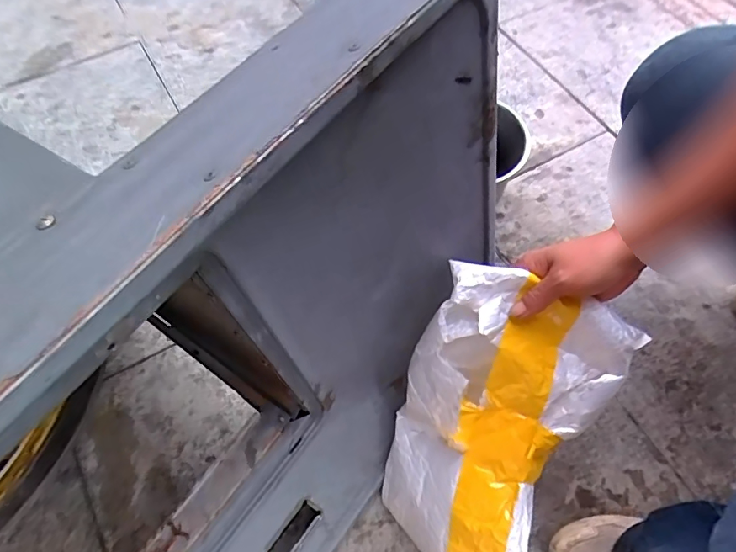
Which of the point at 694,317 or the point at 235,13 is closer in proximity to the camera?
the point at 694,317

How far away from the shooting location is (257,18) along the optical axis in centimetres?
105.2

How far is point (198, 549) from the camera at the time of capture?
39.3 centimetres

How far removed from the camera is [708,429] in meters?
0.577

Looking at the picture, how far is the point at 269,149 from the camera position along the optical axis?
0.210 meters

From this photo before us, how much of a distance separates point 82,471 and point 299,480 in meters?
0.291

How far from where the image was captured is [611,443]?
1.863 feet

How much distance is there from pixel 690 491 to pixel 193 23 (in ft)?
3.977

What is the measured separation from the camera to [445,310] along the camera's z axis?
0.421 metres

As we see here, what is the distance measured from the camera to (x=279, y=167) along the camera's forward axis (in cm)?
21.7

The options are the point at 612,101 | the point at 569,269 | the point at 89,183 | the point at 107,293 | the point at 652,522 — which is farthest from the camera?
the point at 612,101

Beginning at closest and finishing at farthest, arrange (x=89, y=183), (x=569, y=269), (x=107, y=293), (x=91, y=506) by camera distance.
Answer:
(x=107, y=293) < (x=89, y=183) < (x=569, y=269) < (x=91, y=506)

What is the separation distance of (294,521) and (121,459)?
0.244 metres

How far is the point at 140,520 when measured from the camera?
52.8cm

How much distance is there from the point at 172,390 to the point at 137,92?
0.629 meters

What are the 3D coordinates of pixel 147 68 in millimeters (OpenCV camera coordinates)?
(-458, -428, 987)

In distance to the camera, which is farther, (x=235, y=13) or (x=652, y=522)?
(x=235, y=13)

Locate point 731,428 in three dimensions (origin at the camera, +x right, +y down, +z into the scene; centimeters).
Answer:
(44.2, 18.7, 57.8)

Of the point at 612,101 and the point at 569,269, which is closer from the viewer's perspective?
the point at 569,269

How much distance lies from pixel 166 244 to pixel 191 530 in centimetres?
32.0

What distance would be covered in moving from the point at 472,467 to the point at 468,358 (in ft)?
0.328

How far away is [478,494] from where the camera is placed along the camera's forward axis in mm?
428

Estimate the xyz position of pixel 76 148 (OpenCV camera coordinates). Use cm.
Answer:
(-50.7, -22.1, 82.3)
